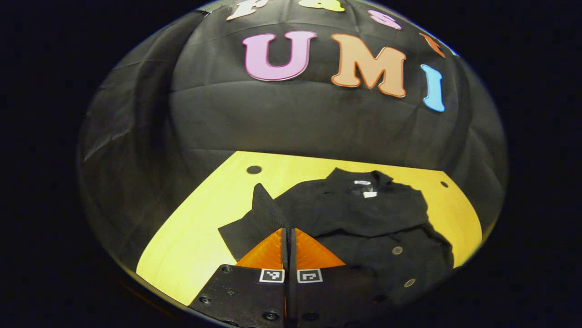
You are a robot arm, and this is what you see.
[request] what's the real distance the yellow table at [191, 237] to the spot at pixel [240, 79]
In mm, please. No need to be exact. Reply in plain English.
[reply] The vector from the yellow table at [191, 237] to the spot at pixel [240, 79] has a length of 621 mm.
[request] How distant is the spot at pixel [203, 92] from the spot at pixel [332, 243]? In mm, please. No need to be exact. Reply in plain English.
[reply] The segment joining the spot at pixel [332, 243] and the spot at pixel [203, 92] has a length of 764 mm.
[request] As seen in the photo, which lies farther from the camera: the spot at pixel [331, 143] or the yellow table at [191, 237]? Reply in plain English.
[reply] Measured from the camera, the farther of the spot at pixel [331, 143] and the yellow table at [191, 237] is the spot at pixel [331, 143].
[request] From this vantage point, how far off is the spot at pixel [325, 217]? In mm, please. No need to be exact. Reply in plain English.
[reply] The camera sees the spot at pixel [325, 217] at a depth of 274 mm.
[request] For this image, is the spot at pixel [332, 243] less than 300 mm away from the camera?
[reply] yes
[request] the depth at the spot at pixel [240, 79]? In mm, please. No need to be exact. Reply in plain English.
[reply] Relative to the camera, the spot at pixel [240, 79] sits at a depth of 469 mm.
[request] Report the depth value at the spot at pixel [203, 92]. In mm, please. No need to be exact. Reply in plain English.
[reply] The range from the camera to the spot at pixel [203, 92] is 483 mm.
